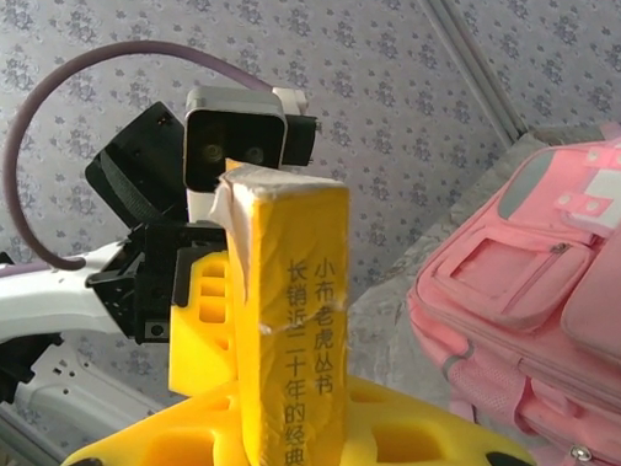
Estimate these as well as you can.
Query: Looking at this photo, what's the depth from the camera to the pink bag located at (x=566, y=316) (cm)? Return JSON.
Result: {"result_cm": 43.2}
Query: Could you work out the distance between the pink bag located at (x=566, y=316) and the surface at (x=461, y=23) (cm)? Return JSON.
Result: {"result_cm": 65.2}
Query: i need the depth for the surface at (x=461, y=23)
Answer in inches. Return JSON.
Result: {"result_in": 35.0}
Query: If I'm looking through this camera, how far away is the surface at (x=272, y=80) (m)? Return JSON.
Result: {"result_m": 0.807}
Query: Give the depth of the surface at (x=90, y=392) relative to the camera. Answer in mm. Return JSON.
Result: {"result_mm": 473}
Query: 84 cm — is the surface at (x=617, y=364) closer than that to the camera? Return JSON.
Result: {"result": true}
